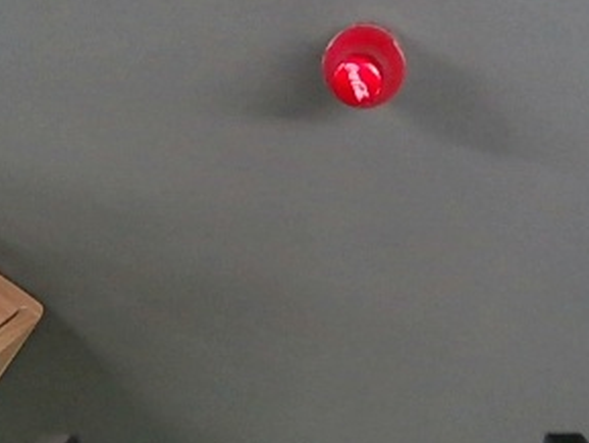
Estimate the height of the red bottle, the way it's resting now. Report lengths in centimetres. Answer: 14.8 centimetres
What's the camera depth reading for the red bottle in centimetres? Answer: 46.1 centimetres
